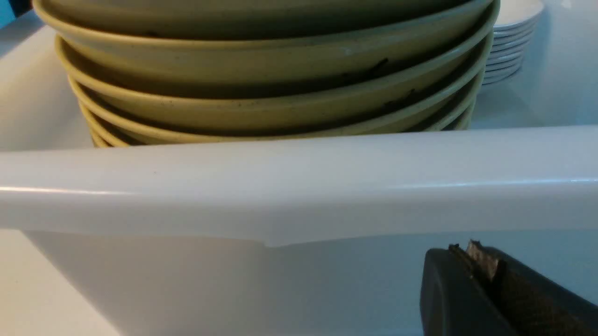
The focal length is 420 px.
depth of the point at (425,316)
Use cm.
Somewhere near 11.4 cm.

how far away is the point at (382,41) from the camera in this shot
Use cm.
Around 14.2 cm.

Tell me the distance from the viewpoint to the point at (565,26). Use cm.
The depth is 36.7 cm.

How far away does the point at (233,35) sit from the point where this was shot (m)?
0.141 m from the camera.

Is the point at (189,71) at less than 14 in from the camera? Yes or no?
Yes.

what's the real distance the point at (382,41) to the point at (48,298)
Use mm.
Somewhere around 258 mm.

